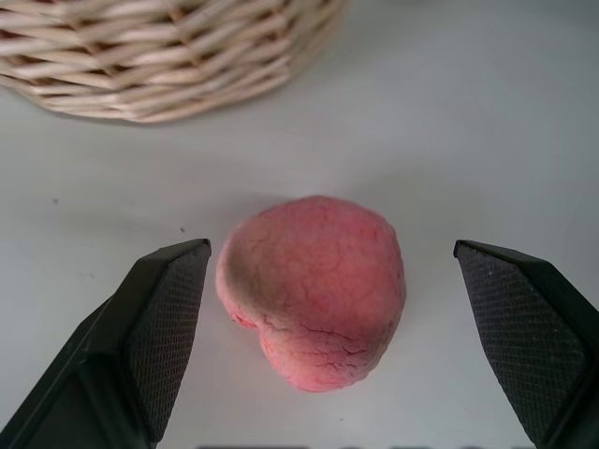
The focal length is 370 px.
1. Determine the distance from pixel x=179, y=137 to pixel x=219, y=271. (Unit: m)
They're about 0.082 m apart.
2. Tell me which of pixel x=15, y=52 and pixel x=356, y=239 sits nearer to the lens.
That's pixel x=356, y=239.
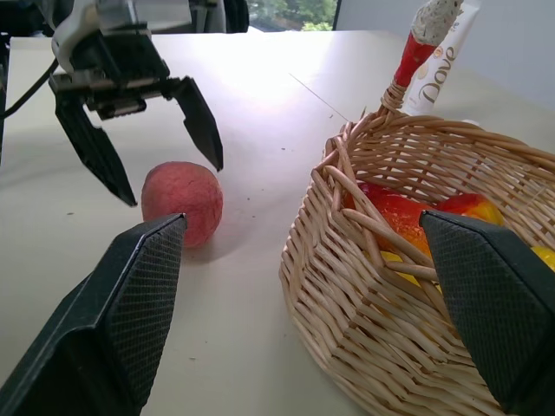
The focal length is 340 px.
3. Determine the distance from pixel x=370, y=127 to pixel x=319, y=369. (Unit: m)
They're about 0.162 m apart.
4. Tell me which of pixel x=164, y=284 and pixel x=375, y=274 sits nearer to the lens.
That's pixel x=164, y=284.
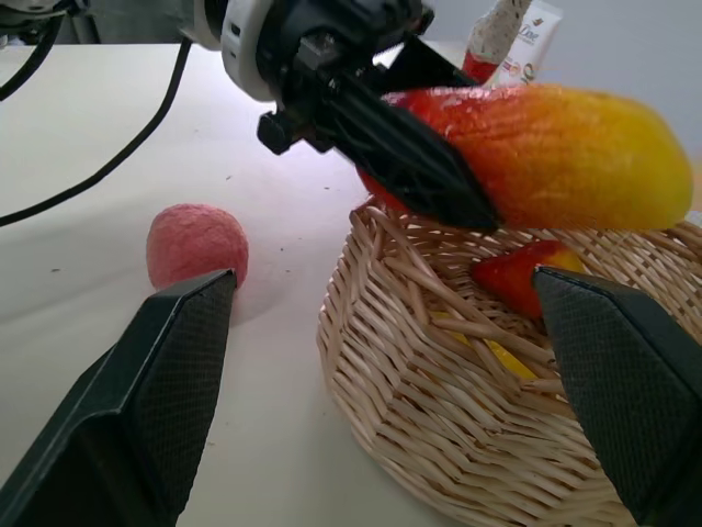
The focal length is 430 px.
5. Determine the distance from pixel x=190, y=272 to pixel x=349, y=298. (Unit: m)
They're about 0.099 m apart.
6. Tell me which of pixel x=211, y=390 and pixel x=445, y=381 sits nearer to the lens.
That's pixel x=211, y=390.
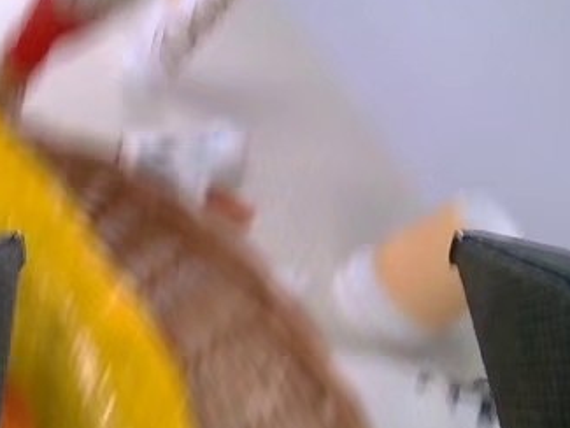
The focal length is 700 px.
7. Determine the distance from pixel x=72, y=244 to pixel x=234, y=416. (Unit: m)
They're about 0.128 m apart.
8. Tell me which of pixel x=285, y=327 and pixel x=511, y=249 sits nearer to the lens.
That's pixel x=511, y=249.
